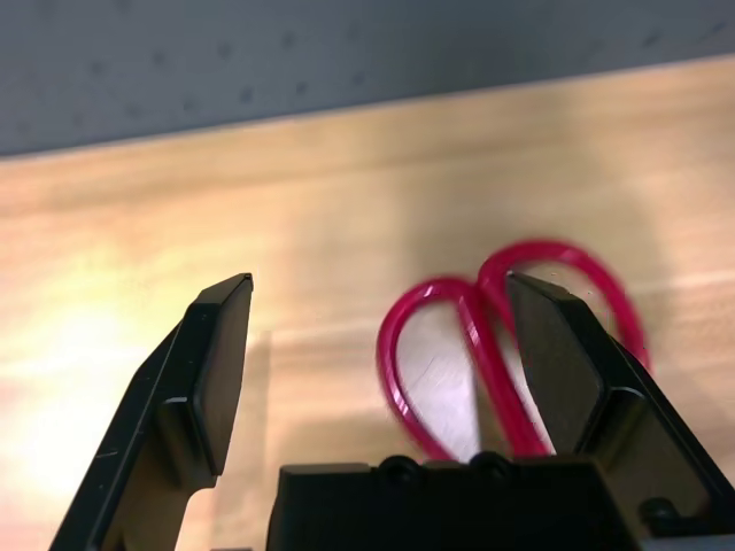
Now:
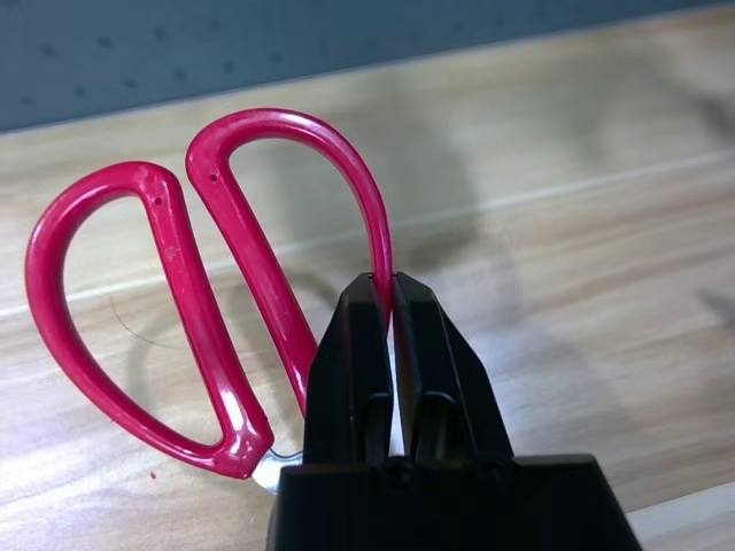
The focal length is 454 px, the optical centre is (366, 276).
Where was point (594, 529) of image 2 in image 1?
on the gripper
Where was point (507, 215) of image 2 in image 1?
[715, 290]
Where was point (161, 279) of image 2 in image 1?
[264, 331]
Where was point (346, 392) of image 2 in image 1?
on the gripper
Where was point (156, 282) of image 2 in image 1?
[259, 334]
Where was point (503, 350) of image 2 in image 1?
hidden
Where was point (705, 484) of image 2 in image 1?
out of view
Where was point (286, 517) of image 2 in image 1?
on the gripper
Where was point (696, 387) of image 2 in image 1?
out of view
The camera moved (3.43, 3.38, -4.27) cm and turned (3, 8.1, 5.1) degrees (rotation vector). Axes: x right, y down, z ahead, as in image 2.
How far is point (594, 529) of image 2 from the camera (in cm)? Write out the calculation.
Same point in image 1: it moves with the camera, so can't triangulate
Estimated depth ≈ 5.8 cm
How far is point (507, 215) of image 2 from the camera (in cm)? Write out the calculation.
Same point in image 1: (715, 290)
Lens distortion: small
Corrected for the turn = (715, 290) rotated by (-3, -8.1, -5.1) degrees = (624, 286)
Disparity in x = 624 − 507 = 117 px
Pixels from centre = 624 − 366 = 258 px
Depth = (focal length × move right − pixels from centre × move ahead) ÷ disparity = (454 × 3.43 − 258 × (-4.27)) ÷ 117 = (1557.22 − (-1101.66)) ÷ 117 = 2658.88 ÷ 117 = 22.7 cm
